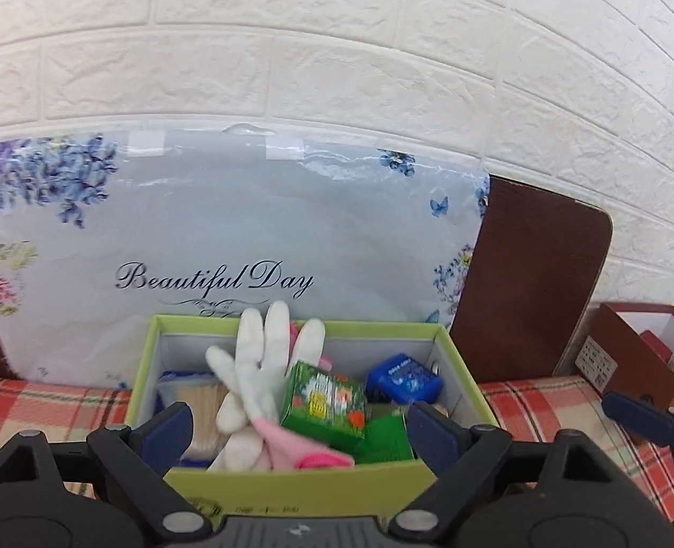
The 3D distance between the light green open box at [294, 488] and the blue box at [402, 384] comes to 15.4 cm.
The range from the camera to the brown board at [533, 285] is 40.8 cm.
Depth comparison of the blue box at [402, 384] and the light green open box at [294, 488]: the farther is the blue box.
When the point at [308, 337] and the green printed carton at [322, 403] are compared by distance to the camera, the closer is the green printed carton at [322, 403].
